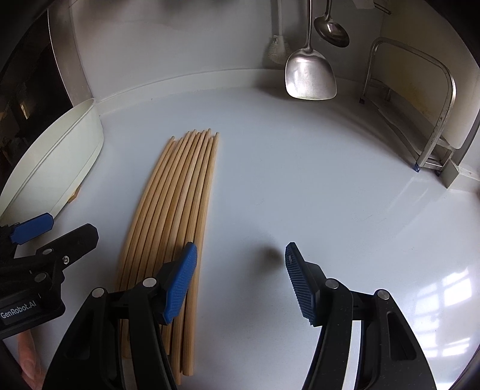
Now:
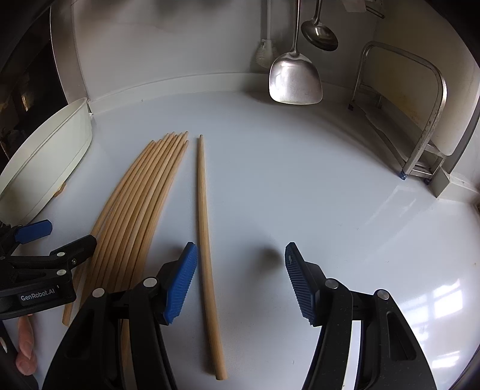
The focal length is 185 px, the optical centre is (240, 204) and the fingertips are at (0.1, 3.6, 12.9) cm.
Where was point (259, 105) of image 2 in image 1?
[273, 100]
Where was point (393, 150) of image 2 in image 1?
[407, 144]
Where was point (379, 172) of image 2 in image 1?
[393, 165]
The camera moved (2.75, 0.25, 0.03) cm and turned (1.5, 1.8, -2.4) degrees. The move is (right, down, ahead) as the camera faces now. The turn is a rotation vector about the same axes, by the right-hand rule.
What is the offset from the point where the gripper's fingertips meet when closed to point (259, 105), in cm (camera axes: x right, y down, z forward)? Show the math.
Same point in image 1: (273, 100)
Lens distortion: too large to triangulate
Depth by eye ≈ 28.8 cm
Right of the camera ≈ 3.2 cm
Down from the camera ≈ -17.2 cm
From the fingertips = (right, down, depth) − fingertips = (3.2, -17.2, 28.8) − (0.1, 3.6, 12.9) = (3.1, -20.8, 15.9) cm
Between the fingers? no
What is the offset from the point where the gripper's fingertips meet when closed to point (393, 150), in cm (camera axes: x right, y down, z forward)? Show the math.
Same point in image 1: (407, 144)
Lens distortion: too large to triangulate
Depth by eye ≈ 19.3 cm
Right of the camera ≈ 22.3 cm
Down from the camera ≈ -7.8 cm
From the fingertips = (right, down, depth) − fingertips = (22.3, -7.8, 19.3) − (0.1, 3.6, 12.9) = (22.2, -11.4, 6.4) cm
Between the fingers? no
